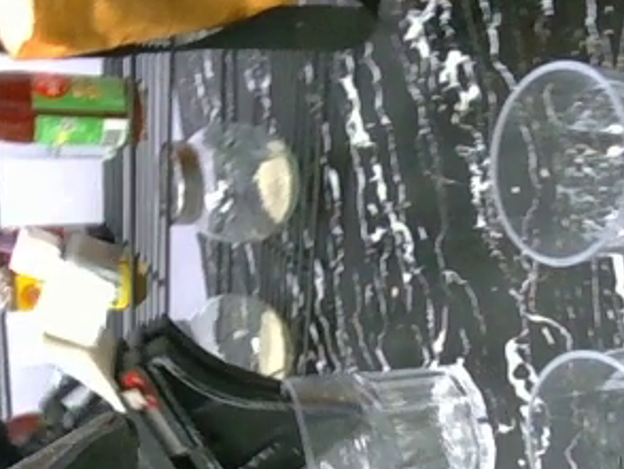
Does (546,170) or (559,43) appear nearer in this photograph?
(546,170)

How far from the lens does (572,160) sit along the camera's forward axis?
0.387m

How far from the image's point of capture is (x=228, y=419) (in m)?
0.403

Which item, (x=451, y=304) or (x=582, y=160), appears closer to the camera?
(x=582, y=160)

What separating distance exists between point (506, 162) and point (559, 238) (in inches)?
1.66

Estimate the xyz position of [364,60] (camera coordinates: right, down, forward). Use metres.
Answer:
(0.041, -0.131, 0.649)

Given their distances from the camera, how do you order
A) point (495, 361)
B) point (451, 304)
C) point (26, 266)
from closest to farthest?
point (26, 266) < point (495, 361) < point (451, 304)

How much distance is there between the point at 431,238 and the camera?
58.0 cm

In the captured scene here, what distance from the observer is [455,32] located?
1.789ft

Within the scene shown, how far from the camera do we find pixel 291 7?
1.978 feet

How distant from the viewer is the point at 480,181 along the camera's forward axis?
528 mm

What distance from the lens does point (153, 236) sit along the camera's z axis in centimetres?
75.2

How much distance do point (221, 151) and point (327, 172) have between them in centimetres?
8.8

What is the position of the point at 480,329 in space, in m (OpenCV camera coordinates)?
(0.110, 0.062, 0.534)

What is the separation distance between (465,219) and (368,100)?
14.9 centimetres

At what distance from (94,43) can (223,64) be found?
378mm

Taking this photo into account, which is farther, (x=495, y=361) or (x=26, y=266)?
(x=495, y=361)

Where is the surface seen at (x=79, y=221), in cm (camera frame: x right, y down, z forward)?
(-22.5, -1.1, 84.1)

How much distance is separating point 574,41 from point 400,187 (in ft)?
0.630

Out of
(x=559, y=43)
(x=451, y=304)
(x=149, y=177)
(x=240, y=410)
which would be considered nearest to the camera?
(x=240, y=410)

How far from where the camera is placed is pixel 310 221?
0.743m

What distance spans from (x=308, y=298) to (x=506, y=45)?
32.8 centimetres

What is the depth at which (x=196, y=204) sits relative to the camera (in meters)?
0.688
